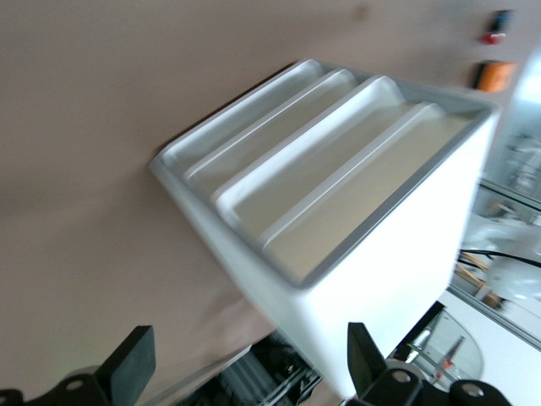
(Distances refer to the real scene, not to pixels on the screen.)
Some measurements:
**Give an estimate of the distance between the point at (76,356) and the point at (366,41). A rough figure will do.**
70 cm

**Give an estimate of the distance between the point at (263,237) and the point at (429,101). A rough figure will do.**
25 cm

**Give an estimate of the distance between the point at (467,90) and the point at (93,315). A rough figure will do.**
109 cm

